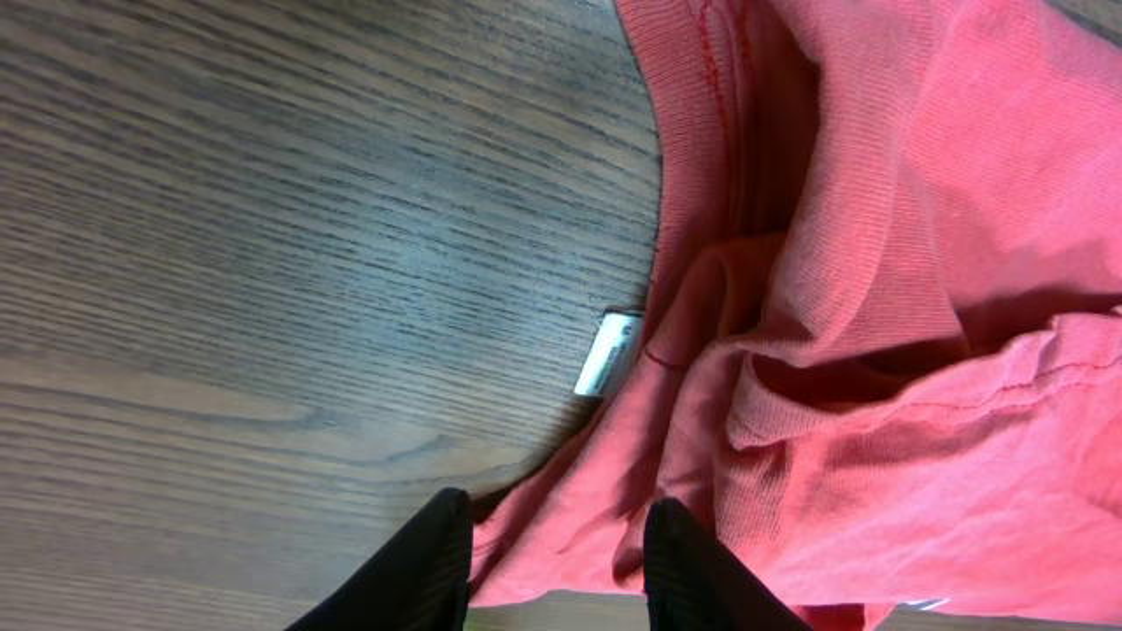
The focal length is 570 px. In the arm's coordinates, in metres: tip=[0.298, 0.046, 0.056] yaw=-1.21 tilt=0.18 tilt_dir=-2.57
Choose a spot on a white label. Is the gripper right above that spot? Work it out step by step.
White label: at (614, 349)
Spot straight below the gripper: (550, 295)
Error right in the image ≈ 0.019 m
Error up in the image ≈ -0.019 m
Image right, in the arm's axes = (cos(yaw), sin(yaw)) = (cos(-1.21), sin(-1.21)) = (0.353, -0.936)
Image up, in the arm's axes = (-sin(yaw), cos(yaw)) = (0.936, 0.353)
Move = error right × image right + error up × image up = 0.019 × (0.353, -0.936) + (-0.019) × (0.936, 0.353) = (-0.011, -0.024) m
New position = tip + move = (0.298, 0.046) + (-0.011, -0.024) = (0.287, 0.022) m
Distance to move = √((-0.011)² + (-0.024)²) = 0.026 m
Lined up (within 0.02 m)? 0.026 ≥ 0.02, so no
